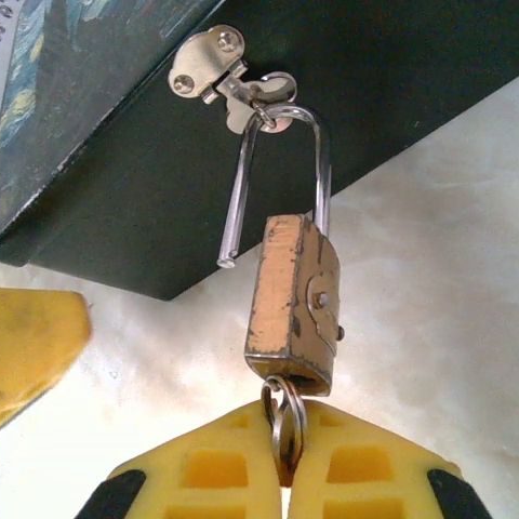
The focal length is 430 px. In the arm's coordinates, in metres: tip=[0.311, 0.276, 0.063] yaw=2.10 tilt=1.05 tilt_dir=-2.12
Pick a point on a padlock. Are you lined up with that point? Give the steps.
Padlock: pixel (293, 334)
Going straight down, the gripper lands at: (385, 431)
Gap right in the picture ≈ 0.020 m (as if seen from straight overhead; perspective puts the point's pixel left of the landing spot)
Gap up in the picture ≈ 0.013 m
Picture right, in the arm's axes = (cos(yaw), sin(yaw)) = (cos(2.10), sin(2.10)) = (-0.505, 0.863)
Picture up, in the arm's axes = (-sin(yaw), cos(yaw)) = (-0.863, -0.505)
Move = gap right × picture right + gap up × picture up = 0.020 × (-0.505, 0.863) + 0.013 × (-0.863, -0.505) = (-0.021, 0.011) m
Goal = tip + move = (0.311, 0.276) + (-0.021, 0.011) = (0.290, 0.287) m
Length of the move = √((-0.021)² + 0.011²) = 0.024 m
Lined up (within 0.02 m)? 0.024 ≥ 0.02, so no
